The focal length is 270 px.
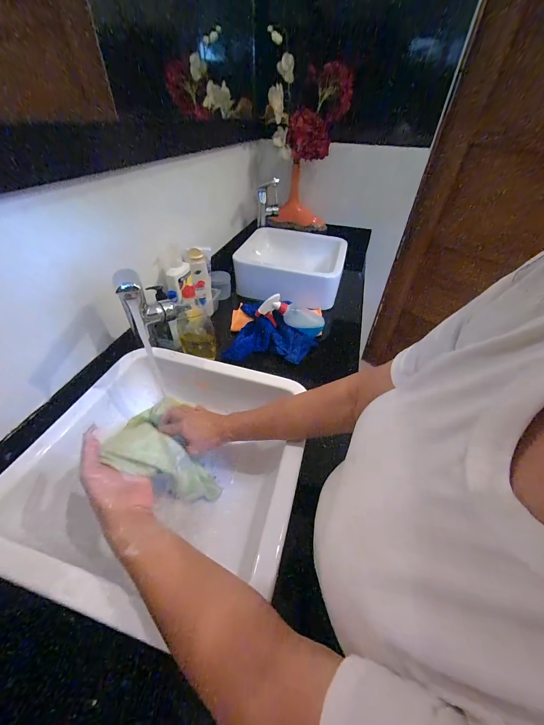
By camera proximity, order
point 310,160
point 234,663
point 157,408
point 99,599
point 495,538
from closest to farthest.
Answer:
1. point 495,538
2. point 234,663
3. point 99,599
4. point 157,408
5. point 310,160

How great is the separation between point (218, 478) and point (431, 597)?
0.400 m

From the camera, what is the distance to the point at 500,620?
12.3 cm

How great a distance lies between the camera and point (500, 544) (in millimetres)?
142

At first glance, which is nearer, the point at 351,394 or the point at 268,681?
the point at 268,681

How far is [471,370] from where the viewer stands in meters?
0.212

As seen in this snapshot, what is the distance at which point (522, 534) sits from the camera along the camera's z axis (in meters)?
0.138

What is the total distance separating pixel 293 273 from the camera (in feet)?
3.004

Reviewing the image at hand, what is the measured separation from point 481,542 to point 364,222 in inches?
58.39

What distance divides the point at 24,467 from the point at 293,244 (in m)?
1.090

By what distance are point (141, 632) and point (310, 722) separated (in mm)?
174

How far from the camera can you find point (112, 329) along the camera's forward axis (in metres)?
0.617

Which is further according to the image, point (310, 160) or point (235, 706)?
point (310, 160)

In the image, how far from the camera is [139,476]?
0.383 meters

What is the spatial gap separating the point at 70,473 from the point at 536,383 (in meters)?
0.592

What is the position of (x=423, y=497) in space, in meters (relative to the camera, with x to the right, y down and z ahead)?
(0.103, 0.092, 0.186)

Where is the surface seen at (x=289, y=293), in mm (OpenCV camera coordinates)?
(63, -245, 974)

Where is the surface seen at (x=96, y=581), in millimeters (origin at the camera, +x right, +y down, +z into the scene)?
(-192, 240, 301)

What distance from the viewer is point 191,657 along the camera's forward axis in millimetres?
231

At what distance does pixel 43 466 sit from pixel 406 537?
497 mm

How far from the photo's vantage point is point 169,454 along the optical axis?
411 mm

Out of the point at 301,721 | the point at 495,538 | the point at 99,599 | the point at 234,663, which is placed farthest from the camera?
the point at 99,599

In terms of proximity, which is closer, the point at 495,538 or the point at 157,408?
the point at 495,538
